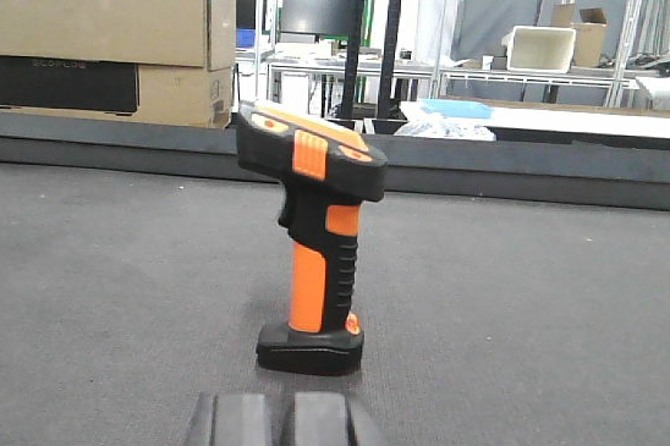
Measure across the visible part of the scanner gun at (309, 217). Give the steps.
True size ≈ 18.0 cm
Endpoints: (309, 116), (309, 373)
Size in the image = 373 - 116 = 257 px
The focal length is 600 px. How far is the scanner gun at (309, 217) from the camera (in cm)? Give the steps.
Depth = focal length × true size / size in the image = 600 × 18.0 / 257 = 42.0 cm
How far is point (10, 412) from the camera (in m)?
0.386
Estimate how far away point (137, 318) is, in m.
0.512
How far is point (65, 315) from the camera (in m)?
0.510
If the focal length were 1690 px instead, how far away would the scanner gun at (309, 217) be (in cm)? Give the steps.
Depth = focal length × true size / size in the image = 1690 × 18.0 / 257 = 118.4 cm
